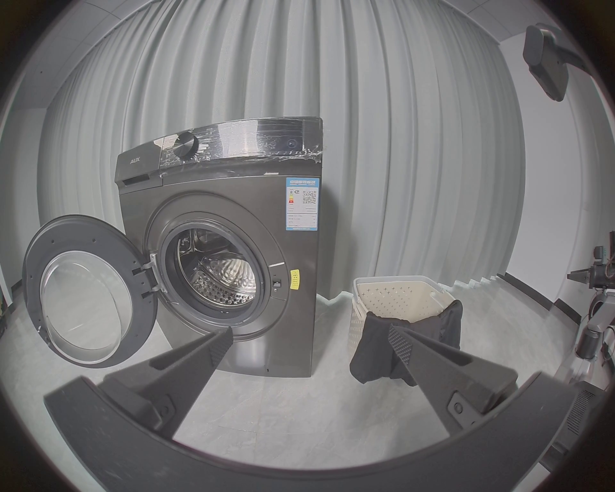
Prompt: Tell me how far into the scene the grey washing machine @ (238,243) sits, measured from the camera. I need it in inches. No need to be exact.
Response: 15 in

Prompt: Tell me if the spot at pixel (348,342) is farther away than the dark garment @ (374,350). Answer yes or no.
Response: yes

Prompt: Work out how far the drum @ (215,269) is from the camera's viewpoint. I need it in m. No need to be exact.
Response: 0.70 m

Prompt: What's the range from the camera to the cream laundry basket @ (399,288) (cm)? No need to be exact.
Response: 69 cm

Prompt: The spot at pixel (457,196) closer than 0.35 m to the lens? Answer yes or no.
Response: no

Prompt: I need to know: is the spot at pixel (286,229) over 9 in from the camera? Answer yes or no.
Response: yes

